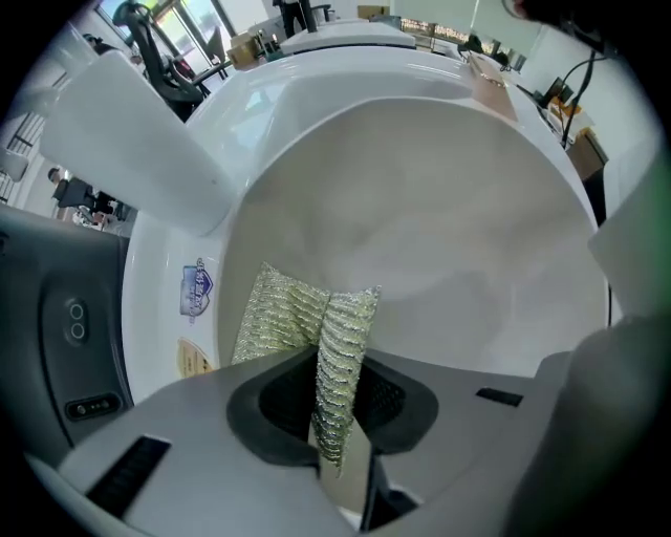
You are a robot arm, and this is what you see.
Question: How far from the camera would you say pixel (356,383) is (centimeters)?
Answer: 7.5 centimeters or so.

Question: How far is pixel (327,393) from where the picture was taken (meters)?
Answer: It's roughly 0.075 meters from the lens.

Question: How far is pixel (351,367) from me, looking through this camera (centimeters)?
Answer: Close to 7.4 centimeters.

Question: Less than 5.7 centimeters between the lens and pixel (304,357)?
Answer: No.

